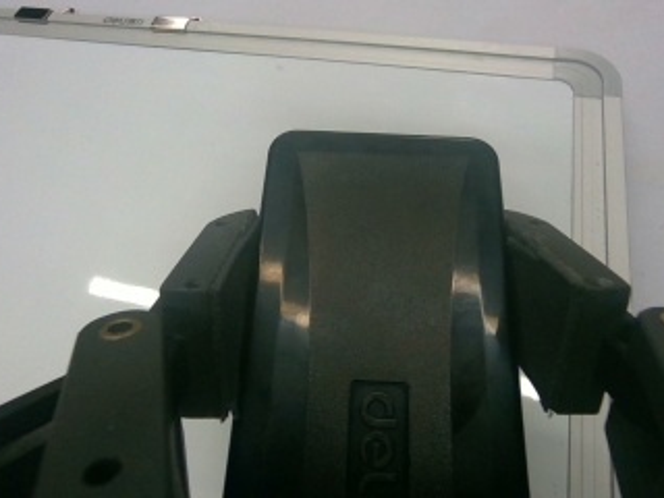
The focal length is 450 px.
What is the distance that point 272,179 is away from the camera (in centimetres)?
8.9

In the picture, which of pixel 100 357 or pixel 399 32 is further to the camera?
pixel 399 32

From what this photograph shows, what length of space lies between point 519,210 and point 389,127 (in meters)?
0.06

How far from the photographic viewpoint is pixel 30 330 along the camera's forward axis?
0.16 meters

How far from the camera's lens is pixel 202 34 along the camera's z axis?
21.5 cm

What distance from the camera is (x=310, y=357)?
2.88 inches

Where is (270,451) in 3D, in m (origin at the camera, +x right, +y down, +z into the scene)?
(-0.009, 0.031, 0.070)

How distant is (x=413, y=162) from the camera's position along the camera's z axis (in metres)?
0.09

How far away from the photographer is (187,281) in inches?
2.76

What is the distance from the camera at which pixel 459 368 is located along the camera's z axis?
0.236 ft

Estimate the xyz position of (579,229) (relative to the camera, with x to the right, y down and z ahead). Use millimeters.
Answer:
(84, -7, 150)

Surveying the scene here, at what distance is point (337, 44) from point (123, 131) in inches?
4.00

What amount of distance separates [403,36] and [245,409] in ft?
0.59

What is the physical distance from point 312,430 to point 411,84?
0.525 ft

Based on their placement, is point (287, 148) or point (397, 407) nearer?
point (397, 407)

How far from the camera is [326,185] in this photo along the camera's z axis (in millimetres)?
85

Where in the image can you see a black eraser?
[380, 272]

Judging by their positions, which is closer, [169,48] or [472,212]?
[472,212]
